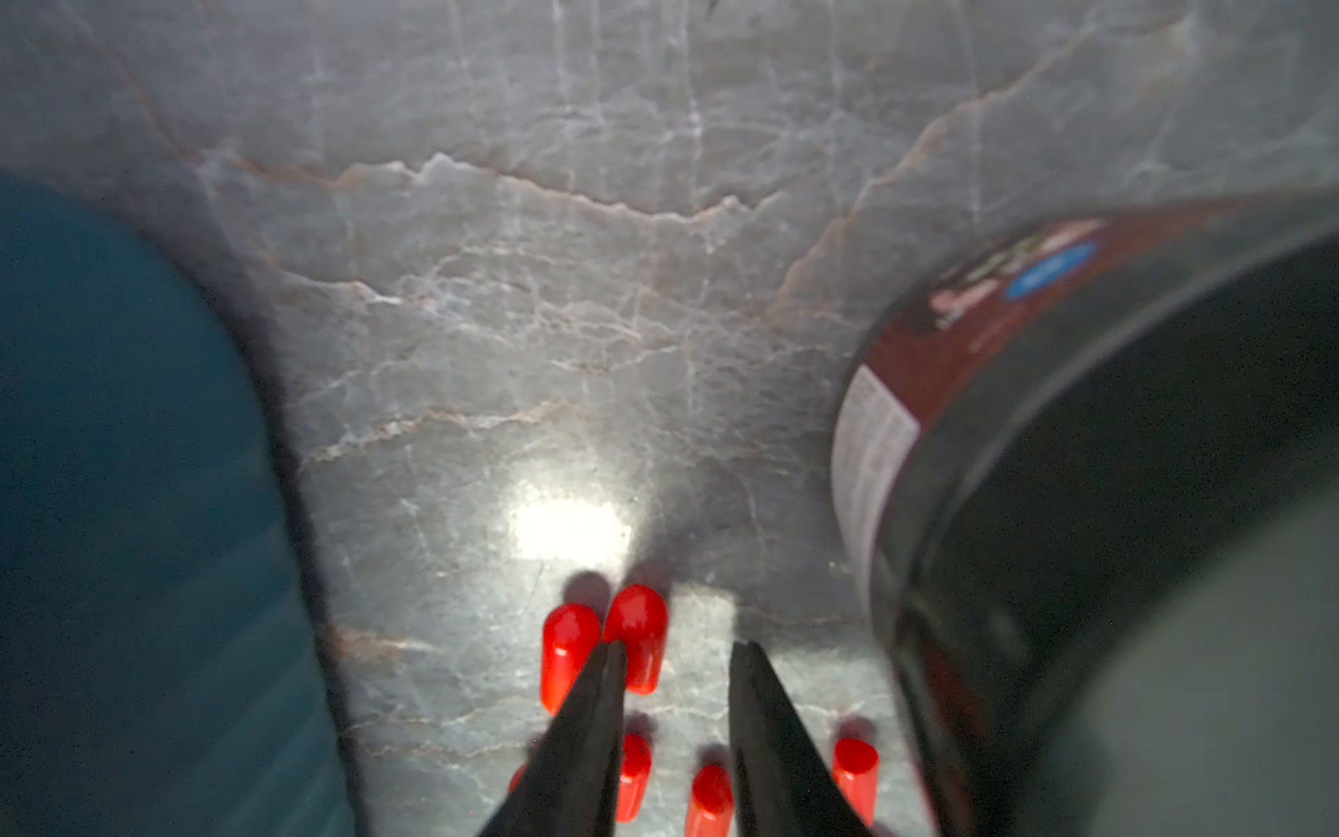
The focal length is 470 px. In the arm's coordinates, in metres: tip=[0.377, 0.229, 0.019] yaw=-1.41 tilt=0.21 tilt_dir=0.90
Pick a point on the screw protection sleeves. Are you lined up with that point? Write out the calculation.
Screw protection sleeves: pixel (637, 630)
Where the gripper would land: (680, 648)
Gap right in the picture ≈ -0.008 m
Gap up in the picture ≈ 0.008 m
Picture right, in the arm's axes = (cos(yaw), sin(yaw)) = (cos(-1.41), sin(-1.41)) = (0.160, -0.987)
Picture up, in the arm's axes = (-sin(yaw), cos(yaw)) = (0.987, 0.160)
Move = gap right × picture right + gap up × picture up = -0.008 × (0.160, -0.987) + 0.008 × (0.987, 0.160) = (0.007, 0.009) m
New position = tip + move = (0.377, 0.229) + (0.007, 0.009) = (0.384, 0.238) m
Length of the move = √(0.007² + 0.009²) = 0.011 m
Lined up (within 0.02 m)? 0.011 < 0.02, so yes
